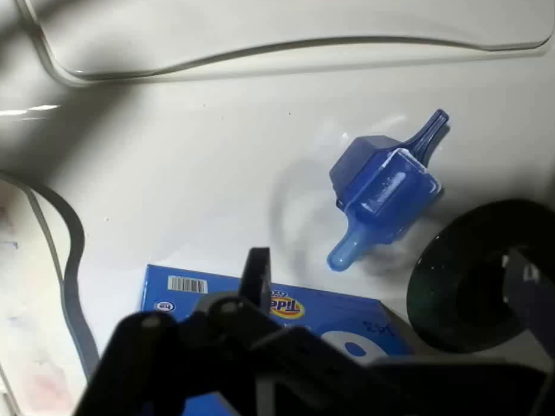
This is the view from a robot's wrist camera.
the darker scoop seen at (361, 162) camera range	42.1 cm
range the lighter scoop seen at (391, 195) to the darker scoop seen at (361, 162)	4.3 cm
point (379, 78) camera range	43.9 cm
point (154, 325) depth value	10.7 cm
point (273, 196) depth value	46.8 cm
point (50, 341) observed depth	47.6 cm
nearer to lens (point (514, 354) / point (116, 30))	Point (116, 30)
